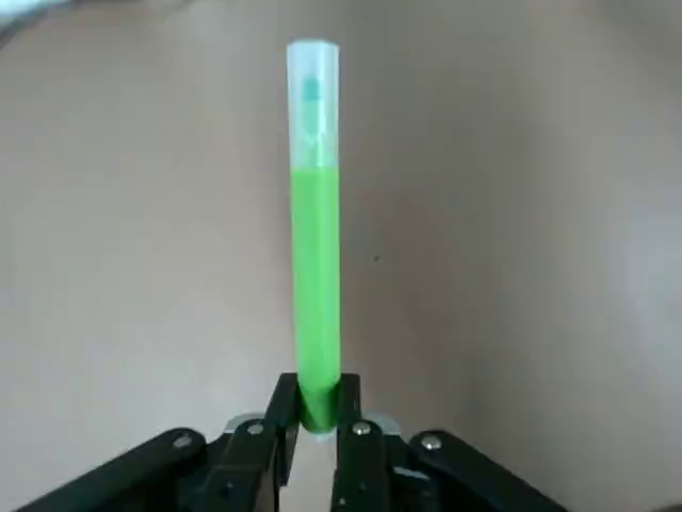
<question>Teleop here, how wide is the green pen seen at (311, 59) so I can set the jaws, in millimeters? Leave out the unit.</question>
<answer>15</answer>
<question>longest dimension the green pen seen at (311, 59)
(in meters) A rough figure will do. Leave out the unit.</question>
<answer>0.13</answer>
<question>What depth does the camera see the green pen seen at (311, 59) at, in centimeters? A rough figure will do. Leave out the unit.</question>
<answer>12</answer>
